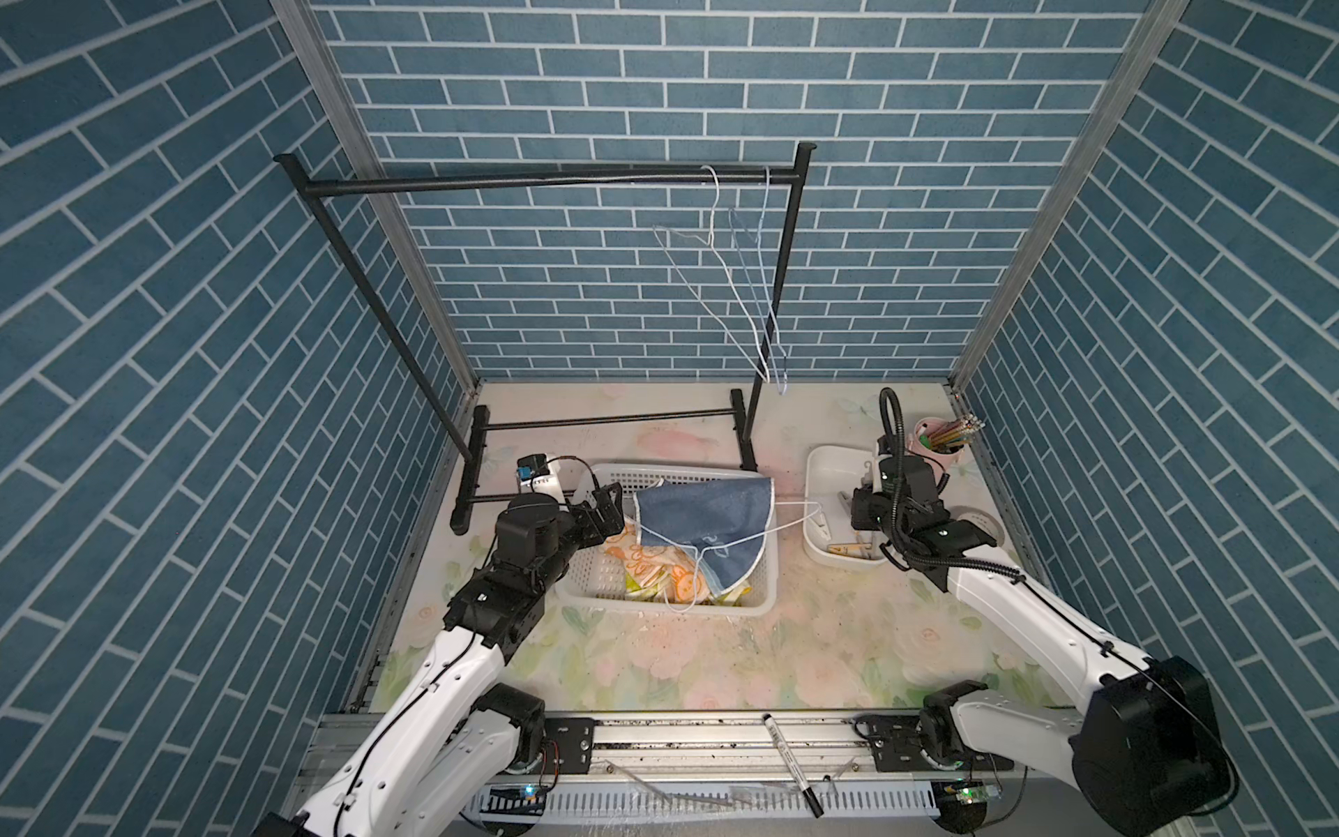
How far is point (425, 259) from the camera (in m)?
1.018
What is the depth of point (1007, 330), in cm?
110.4
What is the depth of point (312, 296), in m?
0.757
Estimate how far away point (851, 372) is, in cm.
126.7
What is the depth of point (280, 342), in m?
0.699
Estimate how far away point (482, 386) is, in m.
1.242
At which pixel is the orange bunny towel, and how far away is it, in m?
(678, 573), 0.825 m
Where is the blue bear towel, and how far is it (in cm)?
(726, 523), 89.4 cm
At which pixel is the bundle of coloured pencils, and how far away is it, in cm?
(959, 432), 93.3 cm
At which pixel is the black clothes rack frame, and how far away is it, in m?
(473, 432), 1.117 m
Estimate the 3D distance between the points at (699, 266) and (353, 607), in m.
0.862
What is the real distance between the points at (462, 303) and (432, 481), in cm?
39.1
